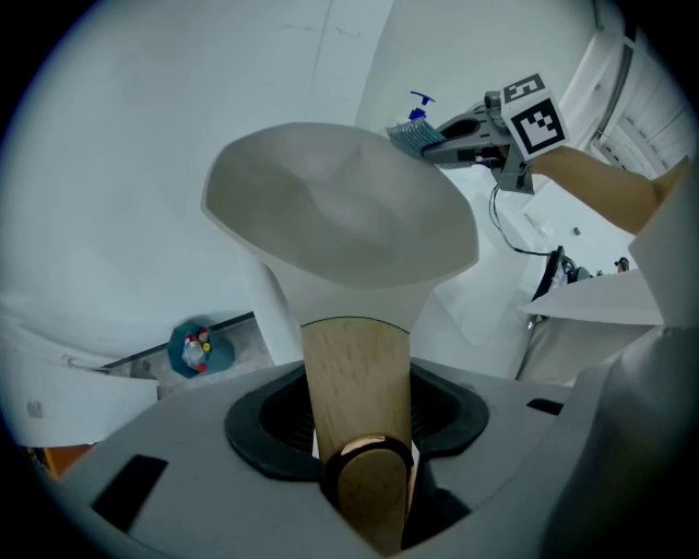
**Question:** Does the scrubber sit beyond the 7 cm mark from the camera? Reply YES or NO. (Use 'missing' if it's out of view.)
**Answer:** YES.

**Question:** Estimate the camera's range to pixel [406, 389]. Tell me briefly.
**Answer:** It's about 7.9 cm away.

**Question:** Estimate the camera's range to pixel [363, 144]. Tell me briefly.
**Answer:** Pixel [363, 144] sits about 24.0 cm away.

**Question:** What's the as-the-crow-flies distance from pixel [344, 382] to the wooden handle @ [355, 376]? Tell me briefly. (Use 'missing' if it's out of view.)
**Answer:** approx 0.6 cm

